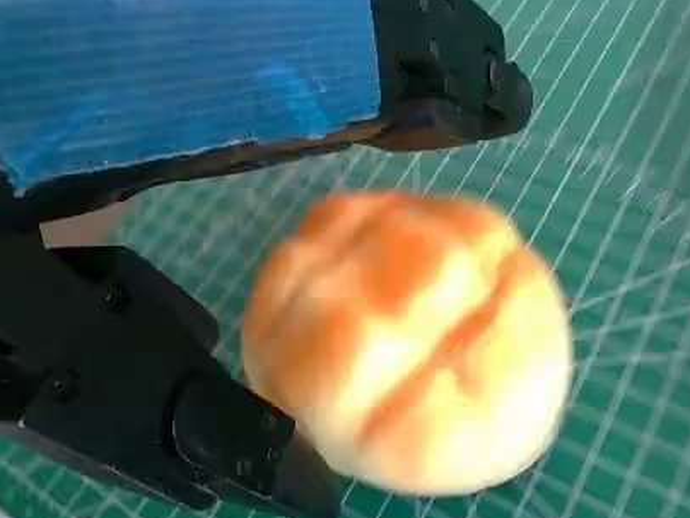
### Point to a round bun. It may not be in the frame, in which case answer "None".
407,342

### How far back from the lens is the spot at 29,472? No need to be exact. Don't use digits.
Nineteen centimetres

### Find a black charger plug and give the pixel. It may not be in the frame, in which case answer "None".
None

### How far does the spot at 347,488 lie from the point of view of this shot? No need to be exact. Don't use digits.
Seventeen centimetres

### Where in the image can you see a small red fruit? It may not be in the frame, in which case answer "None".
None

